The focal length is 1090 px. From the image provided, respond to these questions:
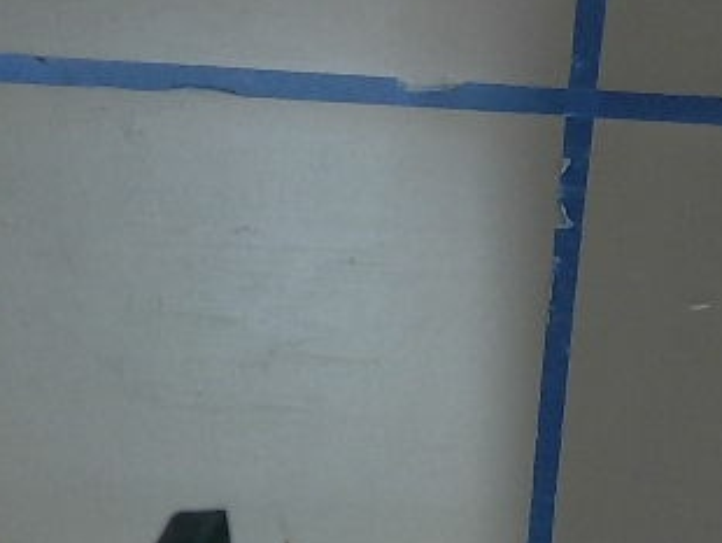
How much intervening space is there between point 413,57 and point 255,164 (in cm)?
6.8

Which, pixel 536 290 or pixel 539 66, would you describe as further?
pixel 536 290

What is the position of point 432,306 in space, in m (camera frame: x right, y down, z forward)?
(0.026, 0.013, 0.400)

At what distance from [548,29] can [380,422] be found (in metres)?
0.161

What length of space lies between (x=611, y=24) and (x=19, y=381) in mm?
258

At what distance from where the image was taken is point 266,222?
39.7 cm

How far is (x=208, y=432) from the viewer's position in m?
0.429

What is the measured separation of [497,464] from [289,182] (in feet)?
0.442

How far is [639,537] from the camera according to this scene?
0.424 meters

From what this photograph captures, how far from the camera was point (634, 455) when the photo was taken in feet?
1.350

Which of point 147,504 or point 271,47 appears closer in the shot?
point 271,47

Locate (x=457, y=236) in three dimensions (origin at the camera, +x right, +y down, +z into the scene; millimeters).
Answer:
(35, -13, 390)

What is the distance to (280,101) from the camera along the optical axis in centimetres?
38.2

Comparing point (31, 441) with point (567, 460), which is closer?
point (567, 460)

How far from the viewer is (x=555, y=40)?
362mm

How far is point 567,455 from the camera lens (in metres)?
0.415

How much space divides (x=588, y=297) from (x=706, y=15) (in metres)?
0.107

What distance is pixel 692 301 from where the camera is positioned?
0.387 m

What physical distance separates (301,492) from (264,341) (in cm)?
6.6

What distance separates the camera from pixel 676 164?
37.0cm

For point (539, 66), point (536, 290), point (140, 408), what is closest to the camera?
point (539, 66)

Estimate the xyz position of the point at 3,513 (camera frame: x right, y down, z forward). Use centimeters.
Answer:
(-14.3, 9.8, 45.8)

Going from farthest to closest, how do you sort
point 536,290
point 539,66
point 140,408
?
1. point 140,408
2. point 536,290
3. point 539,66
